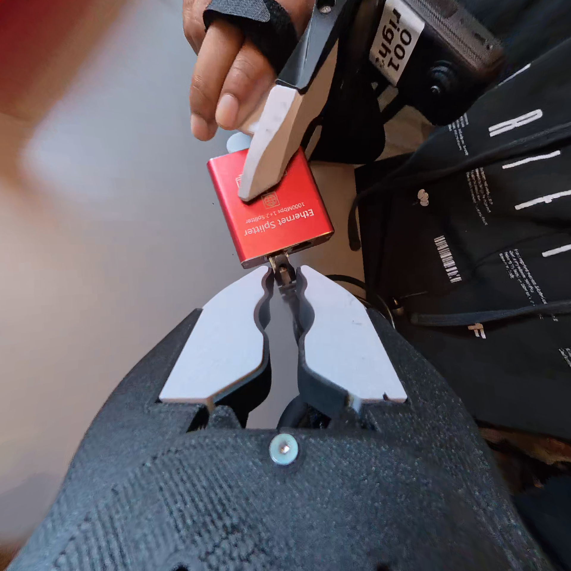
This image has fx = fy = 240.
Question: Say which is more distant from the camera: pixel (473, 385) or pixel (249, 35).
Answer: Pixel (473, 385).

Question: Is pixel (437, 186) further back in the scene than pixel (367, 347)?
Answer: Yep.

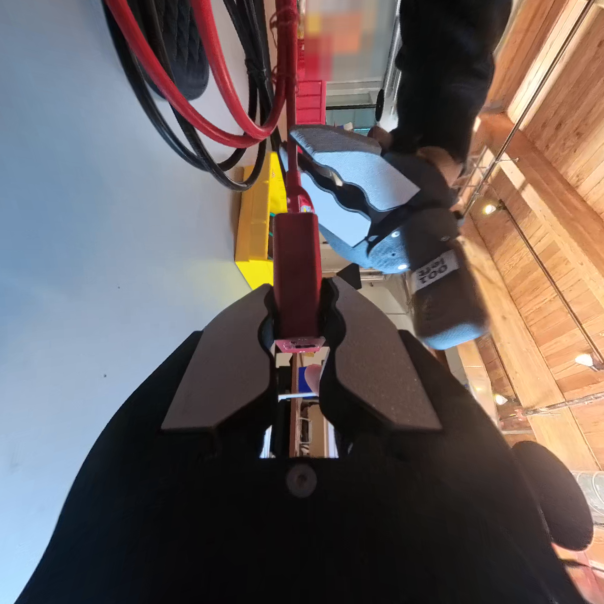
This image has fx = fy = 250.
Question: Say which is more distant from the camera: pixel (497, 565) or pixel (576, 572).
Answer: Pixel (576, 572).

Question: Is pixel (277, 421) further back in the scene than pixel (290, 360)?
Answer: Nope.

